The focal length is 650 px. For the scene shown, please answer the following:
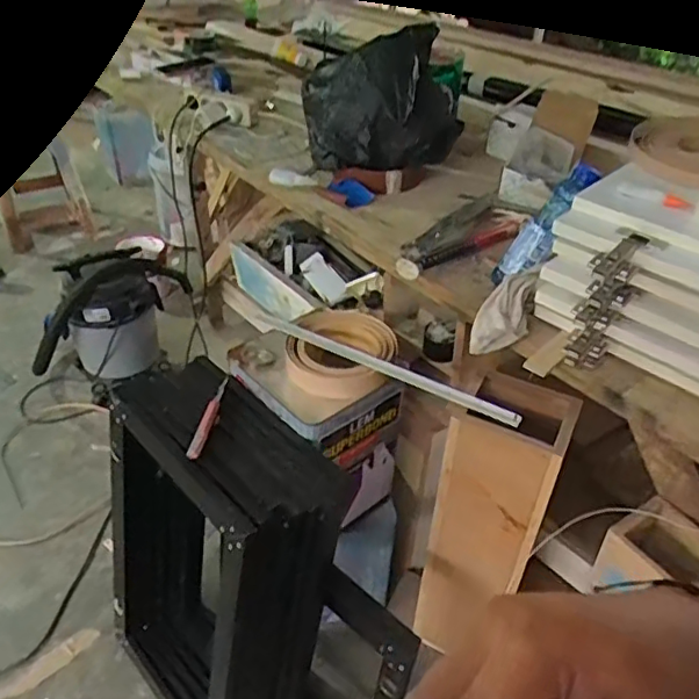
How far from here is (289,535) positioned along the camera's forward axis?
91.2 centimetres

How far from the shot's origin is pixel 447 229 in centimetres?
103.5

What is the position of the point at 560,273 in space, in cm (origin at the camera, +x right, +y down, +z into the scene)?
(28.8, -10.4, 88.4)

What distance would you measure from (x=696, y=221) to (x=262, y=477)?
63.9 centimetres

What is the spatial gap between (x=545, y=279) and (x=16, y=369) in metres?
1.83

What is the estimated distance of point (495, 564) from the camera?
1.16 metres

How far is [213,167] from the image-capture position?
87.70 inches

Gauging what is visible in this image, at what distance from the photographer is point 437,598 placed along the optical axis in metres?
1.28

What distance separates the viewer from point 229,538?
2.951 feet

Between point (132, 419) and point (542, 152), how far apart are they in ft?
3.14

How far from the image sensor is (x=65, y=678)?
1370 millimetres

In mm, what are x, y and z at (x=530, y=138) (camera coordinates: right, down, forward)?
(380, -443, 1360)

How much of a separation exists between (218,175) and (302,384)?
1398 mm

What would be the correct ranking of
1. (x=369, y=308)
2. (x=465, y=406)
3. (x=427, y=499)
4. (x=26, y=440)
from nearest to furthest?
(x=465, y=406) < (x=369, y=308) < (x=427, y=499) < (x=26, y=440)

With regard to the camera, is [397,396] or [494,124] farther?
[494,124]

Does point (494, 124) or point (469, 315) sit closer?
point (469, 315)

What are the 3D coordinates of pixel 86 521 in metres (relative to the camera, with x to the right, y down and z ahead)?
(-0.653, 0.428, 1.606)

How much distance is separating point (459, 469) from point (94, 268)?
1261mm

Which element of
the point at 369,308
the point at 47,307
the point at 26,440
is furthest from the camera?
the point at 47,307

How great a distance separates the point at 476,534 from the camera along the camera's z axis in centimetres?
113.1

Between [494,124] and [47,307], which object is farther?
[47,307]

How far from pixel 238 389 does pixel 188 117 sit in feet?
2.65

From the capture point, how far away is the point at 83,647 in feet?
4.63
